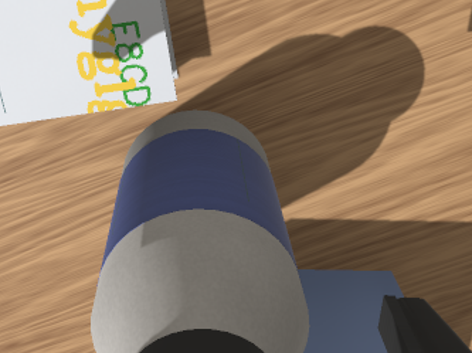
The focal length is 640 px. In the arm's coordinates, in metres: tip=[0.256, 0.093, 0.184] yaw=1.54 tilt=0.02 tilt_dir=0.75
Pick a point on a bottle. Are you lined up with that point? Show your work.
Bottle: at (199, 285)
Going straight down, the gripper lands at: (159, 111)
Gap right in the picture ≈ 0.011 m
Gap up in the picture ≈ -0.004 m
Picture right, in the arm's axes = (cos(yaw), sin(yaw)) = (cos(1.54), sin(1.54)) = (0.031, 1.000)
Picture up, in the arm's axes = (-sin(yaw), cos(yaw)) = (-1.000, 0.031)
Move = gap right × picture right + gap up × picture up = 0.011 × (0.031, 1.000) + (-0.004) × (-1.000, 0.031) = (0.004, 0.011) m
Goal = tip + move = (0.256, 0.093) + (0.004, 0.011) = (0.260, 0.104) m
Distance to move = √(0.004² + 0.011²) = 0.012 m
Lined up (within 0.02 m)? 0.012 < 0.02, so yes
